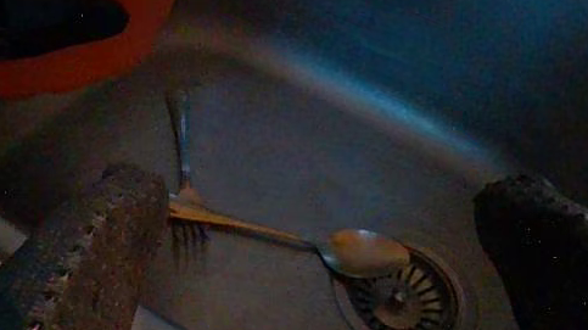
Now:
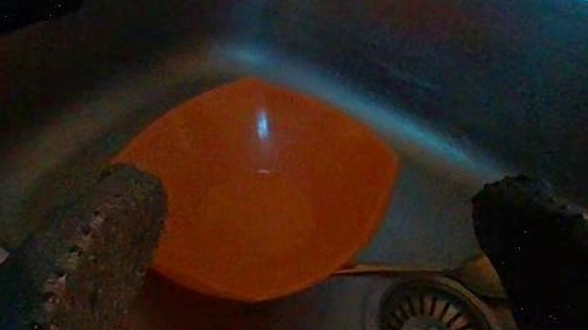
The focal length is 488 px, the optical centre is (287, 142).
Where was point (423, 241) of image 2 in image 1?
[391, 208]
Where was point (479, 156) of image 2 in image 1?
[445, 126]
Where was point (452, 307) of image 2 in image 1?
[418, 270]
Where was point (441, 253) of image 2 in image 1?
[408, 220]
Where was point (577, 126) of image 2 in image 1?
[538, 96]
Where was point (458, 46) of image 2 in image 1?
[426, 19]
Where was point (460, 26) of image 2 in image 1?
out of view
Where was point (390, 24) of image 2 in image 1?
out of view
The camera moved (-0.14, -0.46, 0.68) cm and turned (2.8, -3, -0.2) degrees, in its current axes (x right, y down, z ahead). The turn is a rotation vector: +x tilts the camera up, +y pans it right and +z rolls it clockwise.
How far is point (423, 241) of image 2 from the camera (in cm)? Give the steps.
In image 1: (391, 208)
Lens distortion: small
With the camera's turn undone = (391, 208) rotated by (-2.8, 3, 0.2) degrees = (419, 234)
Disparity in y = 234 - 241 = -7 px, too small to triangulate
Estimated depth ~ 38.5 cm
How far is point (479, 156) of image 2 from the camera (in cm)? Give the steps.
In image 1: (445, 126)
Lens distortion: small
With the camera's turn undone = (445, 126) rotated by (-2.8, 3, 0.2) degrees = (474, 150)
Disparity in y = 150 - 156 = -6 px, too small to triangulate
Estimated depth ~ 41.3 cm
